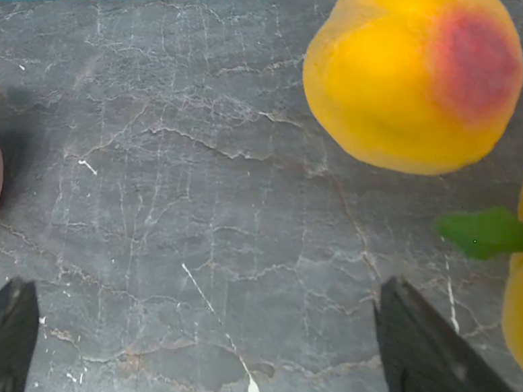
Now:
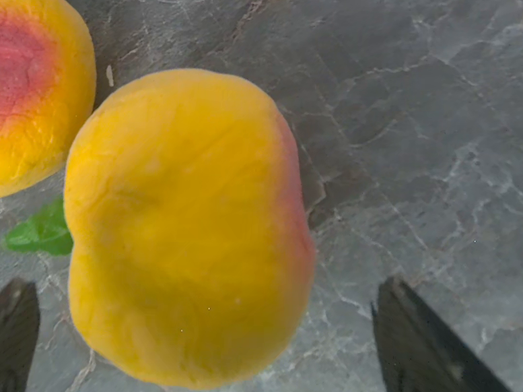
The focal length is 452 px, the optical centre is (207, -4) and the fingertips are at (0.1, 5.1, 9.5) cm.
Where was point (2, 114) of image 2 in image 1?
[477, 109]
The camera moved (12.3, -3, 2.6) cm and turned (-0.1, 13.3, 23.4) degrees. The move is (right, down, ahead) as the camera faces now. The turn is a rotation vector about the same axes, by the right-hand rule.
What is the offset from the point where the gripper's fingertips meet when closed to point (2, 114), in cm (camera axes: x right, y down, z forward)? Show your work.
Same point in image 1: (477, 109)
Lens distortion: small
Corrected for the turn = (477, 109) rotated by (0.1, -13.3, -23.4) degrees = (371, 12)
Disparity in x = 371 - 2 = 369 px
Pixels from centre = 371 - 207 = 164 px
Depth = (focal length * move right - pixels from centre * move ahead) / disparity = (452 * 12.3 - 164 * 2.6) / 369 = (5559.6 - 426.4) / 369 = 5133.2 / 369 = 13.9 cm
Right of the camera ≈ -6.3 cm
Down from the camera ≈ 3.4 cm
From the fingertips = (right, down, depth) - fingertips = (-6.3, 3.4, 13.9) - (0.1, 5.1, 9.5) = (-6.4, -1.7, 4.4) cm
Between the fingers? no
